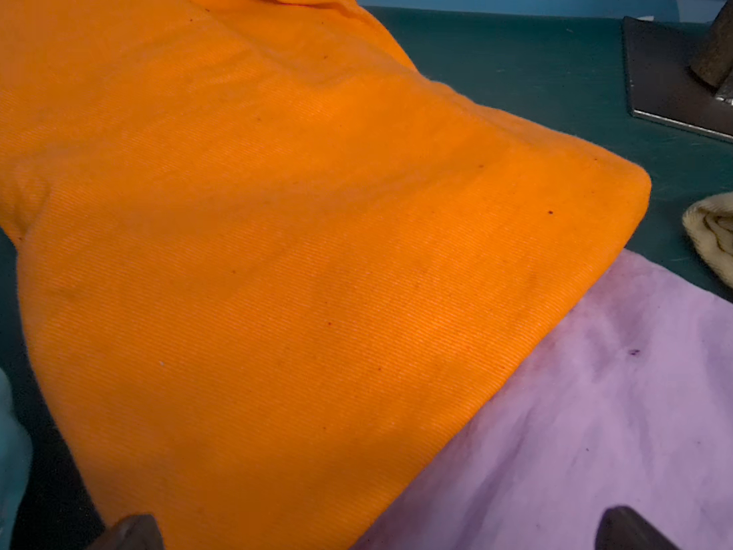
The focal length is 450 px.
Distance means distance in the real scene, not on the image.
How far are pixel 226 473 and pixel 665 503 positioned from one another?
0.428 feet

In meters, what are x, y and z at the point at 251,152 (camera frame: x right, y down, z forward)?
(-0.048, -0.048, 0.185)

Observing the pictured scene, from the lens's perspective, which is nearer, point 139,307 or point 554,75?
point 139,307

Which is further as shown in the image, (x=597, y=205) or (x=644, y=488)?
(x=597, y=205)

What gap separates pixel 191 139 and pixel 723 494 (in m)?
0.22

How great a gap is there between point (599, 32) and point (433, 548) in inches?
14.05

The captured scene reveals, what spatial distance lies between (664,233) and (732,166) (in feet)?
0.28

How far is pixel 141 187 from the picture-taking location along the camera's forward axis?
17.7 centimetres

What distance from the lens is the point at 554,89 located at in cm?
28.3

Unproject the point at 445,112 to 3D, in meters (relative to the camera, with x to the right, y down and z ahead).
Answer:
(0.035, -0.068, 0.195)

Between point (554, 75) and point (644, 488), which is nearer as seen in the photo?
point (644, 488)

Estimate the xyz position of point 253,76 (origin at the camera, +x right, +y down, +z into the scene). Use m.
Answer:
(-0.052, -0.087, 0.205)

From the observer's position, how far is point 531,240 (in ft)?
0.54

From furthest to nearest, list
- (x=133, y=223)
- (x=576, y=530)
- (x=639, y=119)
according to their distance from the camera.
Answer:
1. (x=639, y=119)
2. (x=133, y=223)
3. (x=576, y=530)

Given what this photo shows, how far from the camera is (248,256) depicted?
0.16m

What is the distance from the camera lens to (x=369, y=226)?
16.2cm

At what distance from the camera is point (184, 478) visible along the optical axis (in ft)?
0.42

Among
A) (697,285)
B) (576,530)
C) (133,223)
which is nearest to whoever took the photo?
(576,530)

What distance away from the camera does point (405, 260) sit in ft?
0.51

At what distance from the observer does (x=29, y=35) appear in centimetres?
21.8

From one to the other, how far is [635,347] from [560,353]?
1.22 inches

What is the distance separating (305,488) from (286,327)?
0.147ft

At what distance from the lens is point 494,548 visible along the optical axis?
12.8cm
